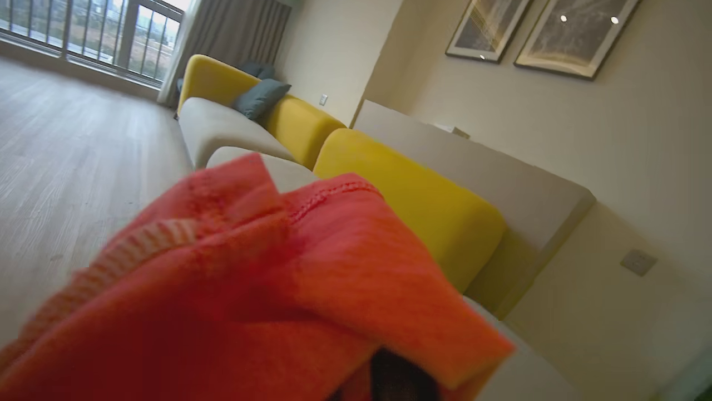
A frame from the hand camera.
Figure out the depth difference between the spot at pixel (x=610, y=35) and the closer spot at pixel (x=650, y=200)
Answer: 0.20 metres
Tell me how far into the scene the spot at pixel (x=130, y=142) sits, measured from the camera.
Answer: 1.73 metres
The spot at pixel (x=219, y=55) is further than the spot at pixel (x=627, y=100) by how much?
Answer: 1.80 metres
depth of the spot at pixel (x=458, y=97)
Answer: 1.81 metres
The spot at pixel (x=104, y=159) — depth?
Answer: 1.43 metres
how far the spot at pixel (x=610, y=35) from the spot at pixel (x=130, y=142)
Answer: 2.71 metres
